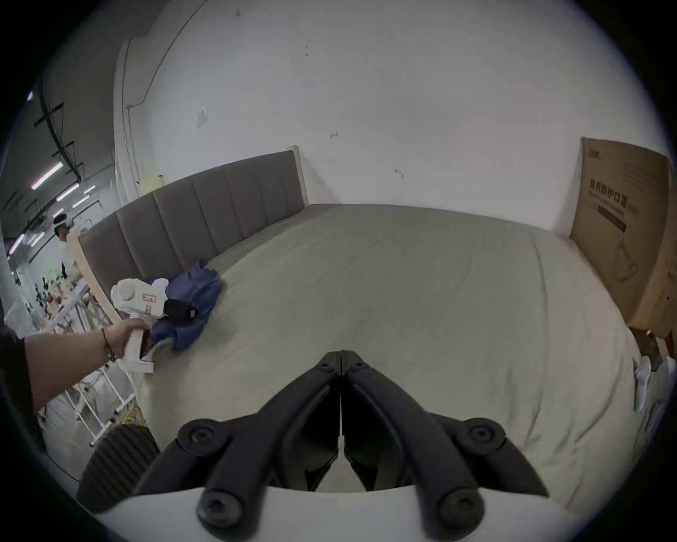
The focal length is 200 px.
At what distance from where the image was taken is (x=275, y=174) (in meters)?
0.935

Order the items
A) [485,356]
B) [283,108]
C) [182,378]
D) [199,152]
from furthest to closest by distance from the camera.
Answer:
[199,152] → [283,108] → [182,378] → [485,356]

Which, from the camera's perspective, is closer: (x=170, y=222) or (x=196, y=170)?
(x=170, y=222)

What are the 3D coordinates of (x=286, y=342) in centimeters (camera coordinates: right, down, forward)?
(-9.3, 12.6, 33.5)

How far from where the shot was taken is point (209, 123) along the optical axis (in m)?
1.189

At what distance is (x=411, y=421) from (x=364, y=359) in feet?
0.827

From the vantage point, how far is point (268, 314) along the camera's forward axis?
40.1cm

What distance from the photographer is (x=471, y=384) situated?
0.213m

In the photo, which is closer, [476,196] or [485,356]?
[485,356]

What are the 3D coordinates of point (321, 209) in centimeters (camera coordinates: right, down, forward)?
(-9.3, -33.5, 104.8)

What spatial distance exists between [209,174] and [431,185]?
38.14 inches

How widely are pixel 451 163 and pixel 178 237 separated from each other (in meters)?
1.154

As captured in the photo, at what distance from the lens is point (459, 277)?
0.413m

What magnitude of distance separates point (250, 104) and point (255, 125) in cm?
17.8

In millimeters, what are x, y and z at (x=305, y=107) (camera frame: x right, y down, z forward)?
(-180, -903, 854)

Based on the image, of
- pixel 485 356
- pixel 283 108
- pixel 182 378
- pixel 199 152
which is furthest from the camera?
pixel 199 152

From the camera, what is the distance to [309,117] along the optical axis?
2.895 ft

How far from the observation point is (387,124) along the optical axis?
0.745m

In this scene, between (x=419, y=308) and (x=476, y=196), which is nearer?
(x=419, y=308)

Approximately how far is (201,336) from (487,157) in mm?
1149

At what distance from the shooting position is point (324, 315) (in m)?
0.378

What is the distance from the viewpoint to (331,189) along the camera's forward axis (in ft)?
3.561

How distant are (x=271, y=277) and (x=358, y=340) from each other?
31.2 centimetres
